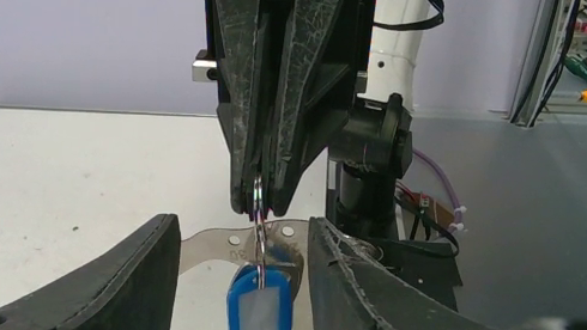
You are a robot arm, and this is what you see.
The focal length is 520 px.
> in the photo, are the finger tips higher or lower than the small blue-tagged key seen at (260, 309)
higher
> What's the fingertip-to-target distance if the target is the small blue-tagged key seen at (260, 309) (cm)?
3.0 cm
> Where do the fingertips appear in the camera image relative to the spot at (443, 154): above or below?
below
